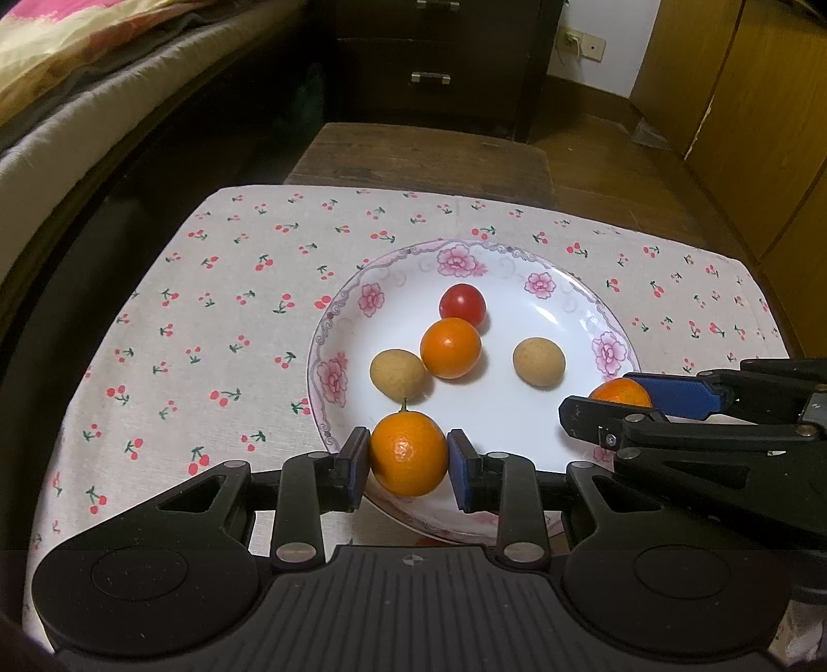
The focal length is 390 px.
Relative to the camera, the red tomato sits at a depth of 22.1 cm.
For the small orange near (449,348), the width is 3.3 cm.
The camera is separated from the cherry-print cloth by 21.2 cm.
In camera coordinates, the small orange near (449,348) has a depth of 19.9 cm.
